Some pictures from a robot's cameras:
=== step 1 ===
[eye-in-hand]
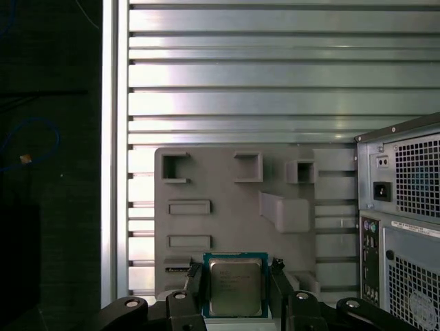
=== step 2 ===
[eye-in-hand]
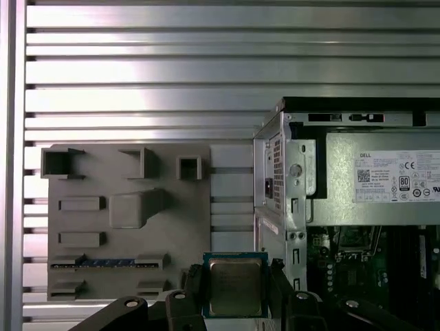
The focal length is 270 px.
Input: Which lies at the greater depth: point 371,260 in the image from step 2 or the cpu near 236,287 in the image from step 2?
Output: Point 371,260 in the image from step 2
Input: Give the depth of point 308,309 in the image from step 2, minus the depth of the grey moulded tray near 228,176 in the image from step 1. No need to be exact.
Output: -27 centimeters
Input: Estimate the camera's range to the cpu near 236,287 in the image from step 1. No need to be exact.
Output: 15 centimeters
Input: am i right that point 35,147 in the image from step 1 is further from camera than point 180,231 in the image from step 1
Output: Yes
